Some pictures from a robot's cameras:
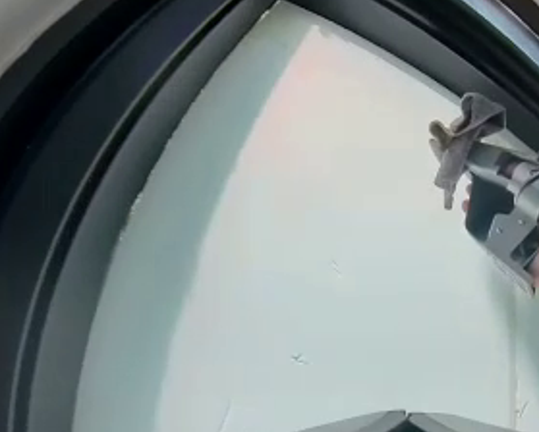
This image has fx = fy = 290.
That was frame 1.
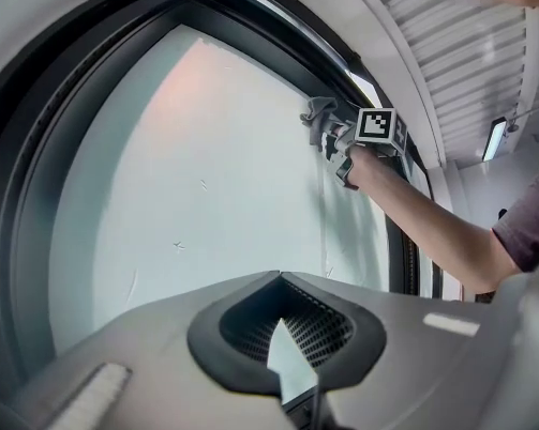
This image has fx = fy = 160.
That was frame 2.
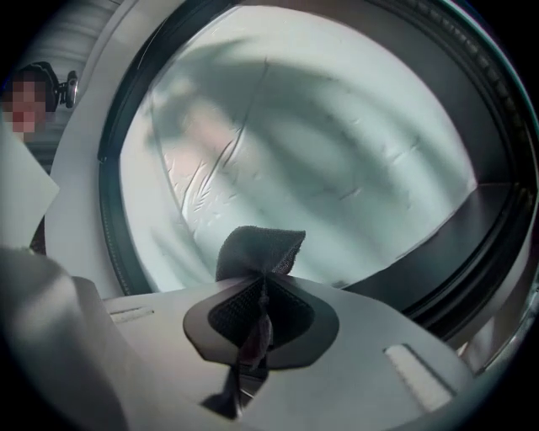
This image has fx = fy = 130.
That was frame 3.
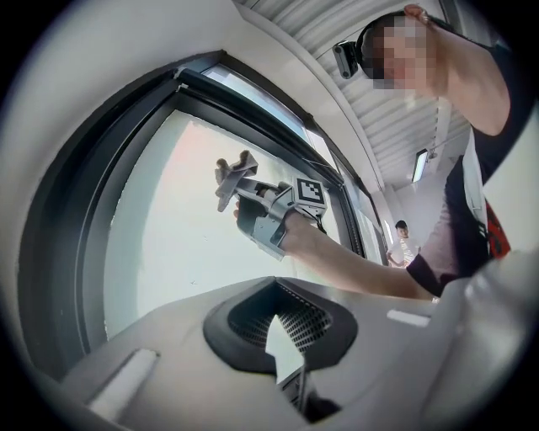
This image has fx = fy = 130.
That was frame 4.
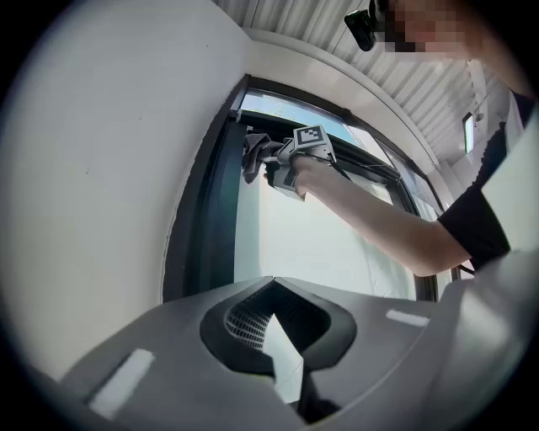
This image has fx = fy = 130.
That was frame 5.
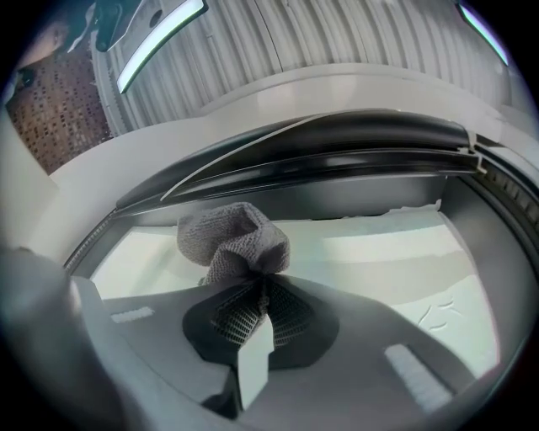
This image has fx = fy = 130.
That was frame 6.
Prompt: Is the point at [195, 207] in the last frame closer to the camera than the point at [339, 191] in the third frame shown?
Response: no

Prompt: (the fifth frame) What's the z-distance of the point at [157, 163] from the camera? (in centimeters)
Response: 11.6 cm

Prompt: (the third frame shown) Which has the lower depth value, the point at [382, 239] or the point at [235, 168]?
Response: the point at [382, 239]

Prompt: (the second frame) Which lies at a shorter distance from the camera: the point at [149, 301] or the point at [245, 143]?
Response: the point at [149, 301]

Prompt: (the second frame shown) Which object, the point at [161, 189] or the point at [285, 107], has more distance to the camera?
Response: the point at [285, 107]

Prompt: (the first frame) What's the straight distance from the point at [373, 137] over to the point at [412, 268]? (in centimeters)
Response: 15.8 cm

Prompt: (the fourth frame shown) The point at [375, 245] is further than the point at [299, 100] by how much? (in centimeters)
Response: 48.2 cm

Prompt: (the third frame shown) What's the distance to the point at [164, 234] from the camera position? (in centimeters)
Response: 21.8 cm

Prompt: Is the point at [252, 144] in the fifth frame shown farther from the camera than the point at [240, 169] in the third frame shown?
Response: yes

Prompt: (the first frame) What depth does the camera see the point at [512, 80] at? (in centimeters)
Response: 32.5 cm

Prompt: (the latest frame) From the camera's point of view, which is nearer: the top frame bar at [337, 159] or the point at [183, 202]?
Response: the top frame bar at [337, 159]

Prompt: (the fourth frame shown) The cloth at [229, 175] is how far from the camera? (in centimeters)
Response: 21.3 cm

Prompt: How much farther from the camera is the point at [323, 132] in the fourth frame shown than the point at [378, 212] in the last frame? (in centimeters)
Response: 111.4 cm

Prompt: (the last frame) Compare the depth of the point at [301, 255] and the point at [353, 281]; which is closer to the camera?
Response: the point at [353, 281]

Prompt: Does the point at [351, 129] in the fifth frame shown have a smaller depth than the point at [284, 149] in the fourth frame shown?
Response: no

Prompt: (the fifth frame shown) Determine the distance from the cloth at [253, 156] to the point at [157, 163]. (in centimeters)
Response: 21.5 cm

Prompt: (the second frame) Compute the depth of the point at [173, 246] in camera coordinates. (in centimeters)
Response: 18.0 cm

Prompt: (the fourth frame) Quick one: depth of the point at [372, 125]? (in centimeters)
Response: 126.8 cm

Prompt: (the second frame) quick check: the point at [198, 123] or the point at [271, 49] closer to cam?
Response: the point at [198, 123]

